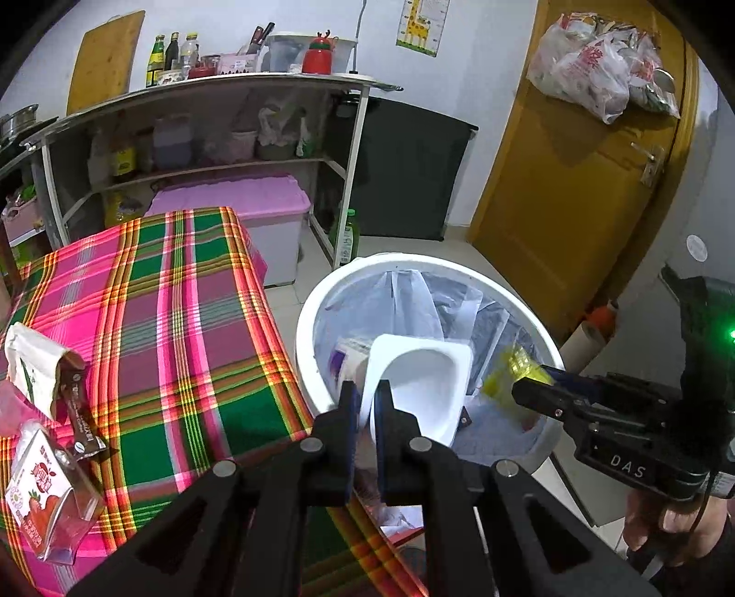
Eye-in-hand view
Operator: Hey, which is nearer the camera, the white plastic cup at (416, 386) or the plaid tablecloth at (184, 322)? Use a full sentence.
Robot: Weighing the white plastic cup at (416, 386) against the plaid tablecloth at (184, 322) for camera distance, the nearer is the white plastic cup.
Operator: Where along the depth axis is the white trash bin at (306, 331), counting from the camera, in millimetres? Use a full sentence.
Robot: In camera coordinates, the white trash bin at (306, 331) has a depth of 199 mm.
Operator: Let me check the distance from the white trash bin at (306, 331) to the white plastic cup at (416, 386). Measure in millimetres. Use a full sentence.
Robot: The actual distance between the white trash bin at (306, 331) and the white plastic cup at (416, 386) is close to 99 mm.
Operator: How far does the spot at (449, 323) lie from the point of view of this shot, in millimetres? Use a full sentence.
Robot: The range from the camera to the spot at (449, 323) is 328 mm.
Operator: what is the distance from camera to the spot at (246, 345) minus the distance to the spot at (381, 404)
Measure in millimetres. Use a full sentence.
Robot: The additional distance from the camera to the spot at (246, 345), beyond the spot at (381, 404), is 87 mm.
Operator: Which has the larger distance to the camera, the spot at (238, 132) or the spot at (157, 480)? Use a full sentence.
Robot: Of the two, the spot at (238, 132) and the spot at (157, 480), the farther is the spot at (238, 132).
